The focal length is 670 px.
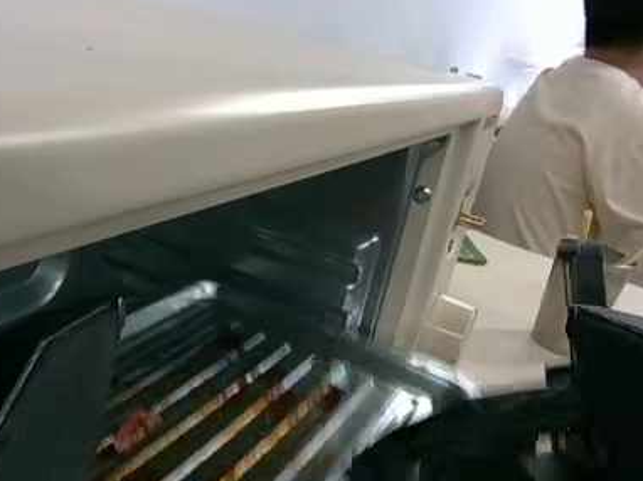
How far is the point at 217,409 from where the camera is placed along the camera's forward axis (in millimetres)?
279

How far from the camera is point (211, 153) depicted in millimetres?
104

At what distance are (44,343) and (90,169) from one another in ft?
0.07

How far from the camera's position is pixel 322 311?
1.071 ft

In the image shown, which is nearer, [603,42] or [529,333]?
[529,333]

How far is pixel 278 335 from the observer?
1.095 ft

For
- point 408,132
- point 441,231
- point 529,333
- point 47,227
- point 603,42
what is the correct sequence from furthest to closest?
point 603,42, point 529,333, point 441,231, point 408,132, point 47,227

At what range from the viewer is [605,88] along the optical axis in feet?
3.26

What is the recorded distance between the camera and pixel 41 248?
7.0cm

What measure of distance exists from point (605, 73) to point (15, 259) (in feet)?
3.50

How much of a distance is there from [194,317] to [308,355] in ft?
0.21

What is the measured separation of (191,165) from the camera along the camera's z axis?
99mm

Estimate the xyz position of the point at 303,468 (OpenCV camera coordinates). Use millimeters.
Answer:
(-7, 91, 258)

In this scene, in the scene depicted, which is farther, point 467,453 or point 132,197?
point 467,453

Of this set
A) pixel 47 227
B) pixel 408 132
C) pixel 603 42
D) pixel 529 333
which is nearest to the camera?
pixel 47 227

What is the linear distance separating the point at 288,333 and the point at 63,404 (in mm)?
259

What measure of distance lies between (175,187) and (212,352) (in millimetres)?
231

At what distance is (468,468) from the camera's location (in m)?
0.19

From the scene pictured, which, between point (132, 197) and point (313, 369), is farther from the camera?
point (313, 369)

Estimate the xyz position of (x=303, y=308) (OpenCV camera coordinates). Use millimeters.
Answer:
(-9, 34, 331)

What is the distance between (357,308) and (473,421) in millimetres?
129

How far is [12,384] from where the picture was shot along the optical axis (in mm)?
67

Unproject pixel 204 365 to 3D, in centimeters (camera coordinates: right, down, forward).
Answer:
(-5.4, 5.9, 30.5)
